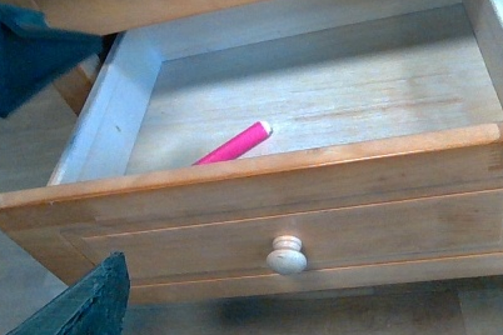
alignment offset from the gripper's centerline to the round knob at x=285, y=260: left 0.7 cm, down 13.9 cm
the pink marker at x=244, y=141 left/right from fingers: left 4.2 cm
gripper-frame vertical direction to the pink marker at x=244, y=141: down
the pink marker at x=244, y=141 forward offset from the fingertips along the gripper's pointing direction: 30.2 cm
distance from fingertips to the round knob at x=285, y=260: 20.8 cm
